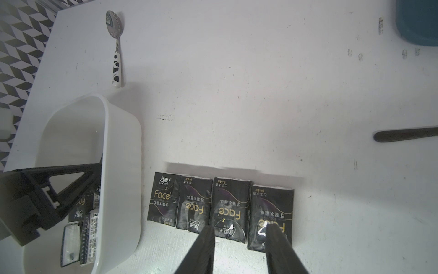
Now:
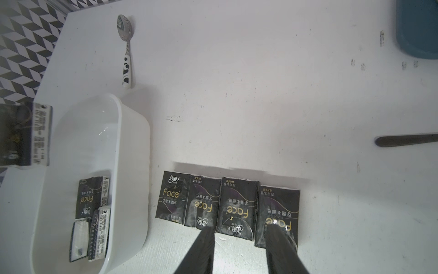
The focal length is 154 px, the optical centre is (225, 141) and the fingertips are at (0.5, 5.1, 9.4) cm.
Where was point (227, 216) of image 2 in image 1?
[218, 218]
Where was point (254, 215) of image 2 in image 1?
[247, 217]
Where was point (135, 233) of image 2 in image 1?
[128, 236]
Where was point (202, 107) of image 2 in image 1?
[193, 105]
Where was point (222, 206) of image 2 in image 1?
[214, 207]
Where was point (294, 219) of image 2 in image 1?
[287, 220]
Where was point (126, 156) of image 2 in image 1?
[114, 157]
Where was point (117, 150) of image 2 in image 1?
[104, 151]
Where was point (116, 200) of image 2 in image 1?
[105, 202]
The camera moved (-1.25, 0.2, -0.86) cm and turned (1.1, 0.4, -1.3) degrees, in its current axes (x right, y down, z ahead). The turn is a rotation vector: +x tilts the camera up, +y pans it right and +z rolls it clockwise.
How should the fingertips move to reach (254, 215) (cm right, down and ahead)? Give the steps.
In image 1: (247, 217)
Lens distortion: small
With the camera's turn undone = (247, 217) rotated by (-1.1, -0.4, 1.3) degrees = (244, 221)
Parallax in x = 244 - 254 = -10 px
Pixels from centre = 244 - 225 = 19 px
Depth = (focal length * move right - pixels from centre * move ahead) / parallax = (154 * (-1.25) - 19 * (-0.86)) / (-10) = (-192.5 - (-16.34)) / (-10) = -176.16 / (-10) = 17.6 cm
Right of the camera ≈ 3.3 cm
Down from the camera ≈ 7.9 cm
Offset = (right, down, depth) - fingertips = (3.3, 7.9, 17.6) - (0.5, 5.1, 9.4) = (2.8, 2.8, 8.2) cm
Would closing now pinch that exact spot? no
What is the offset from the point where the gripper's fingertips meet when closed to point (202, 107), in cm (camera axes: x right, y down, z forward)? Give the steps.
In image 1: (193, 105)
Lens distortion: small
With the camera's turn undone = (193, 105) rotated by (-1.1, -0.4, 1.3) degrees = (193, 107)
Parallax in x = 193 - 202 = -9 px, too small to triangulate
Depth by eye ≈ 24.6 cm
Right of the camera ≈ -3.6 cm
Down from the camera ≈ -5.0 cm
Offset = (right, down, depth) - fingertips = (-3.6, -5.0, 24.6) - (0.5, 5.1, 9.4) = (-4.1, -10.1, 15.2) cm
Would closing now pinch that exact spot? no
